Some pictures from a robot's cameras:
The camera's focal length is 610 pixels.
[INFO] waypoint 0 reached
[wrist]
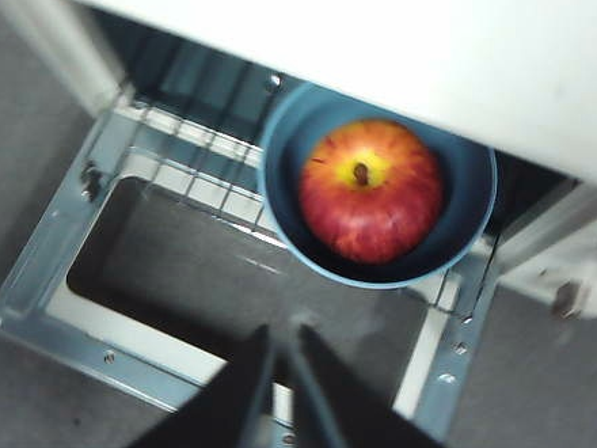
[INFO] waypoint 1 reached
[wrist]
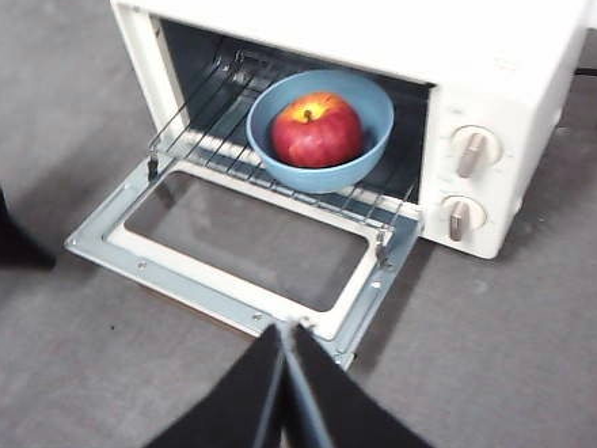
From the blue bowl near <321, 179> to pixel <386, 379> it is 0.172 m.
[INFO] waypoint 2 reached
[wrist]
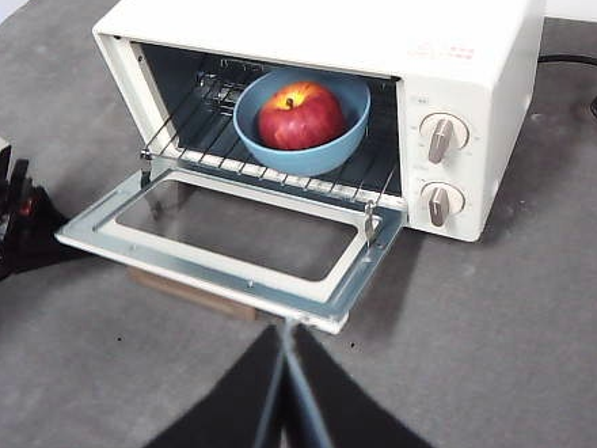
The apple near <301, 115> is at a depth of 0.530 m.
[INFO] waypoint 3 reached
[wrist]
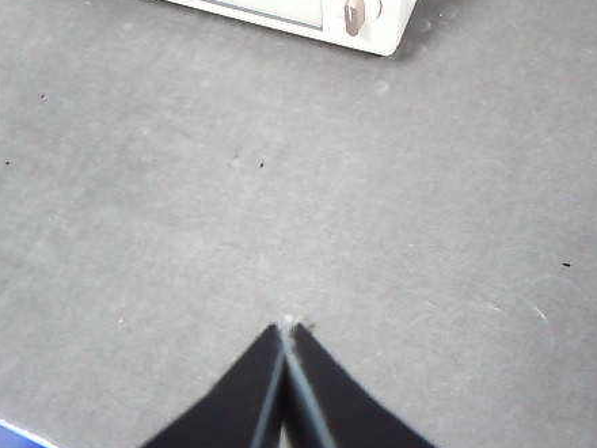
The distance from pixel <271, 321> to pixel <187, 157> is 0.163 m.
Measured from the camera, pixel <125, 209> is 0.499 m away.
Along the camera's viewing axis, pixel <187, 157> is 0.520 m out.
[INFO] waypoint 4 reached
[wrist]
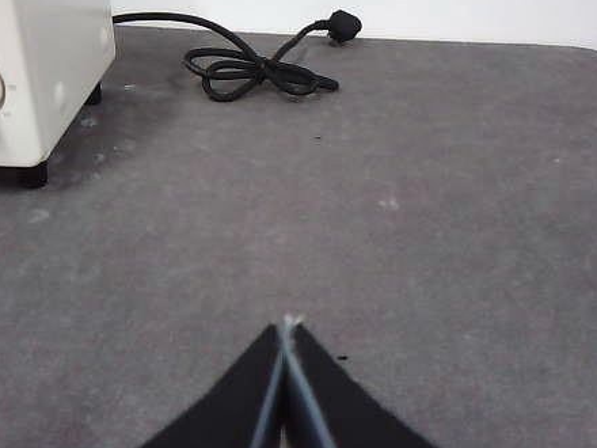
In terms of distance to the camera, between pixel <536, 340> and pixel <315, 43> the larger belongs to pixel <315, 43>.
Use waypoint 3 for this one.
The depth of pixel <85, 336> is 0.455 m.
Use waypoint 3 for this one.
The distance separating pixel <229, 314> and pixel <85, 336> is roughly 0.107 m.
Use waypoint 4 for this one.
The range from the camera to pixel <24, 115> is 0.354 m.
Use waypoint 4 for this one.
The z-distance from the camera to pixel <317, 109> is 0.554 m.
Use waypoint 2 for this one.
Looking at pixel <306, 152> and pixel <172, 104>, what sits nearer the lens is pixel <306, 152>.
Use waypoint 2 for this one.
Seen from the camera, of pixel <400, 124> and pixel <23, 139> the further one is pixel <23, 139>.
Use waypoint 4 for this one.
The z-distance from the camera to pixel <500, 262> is 0.371 m.
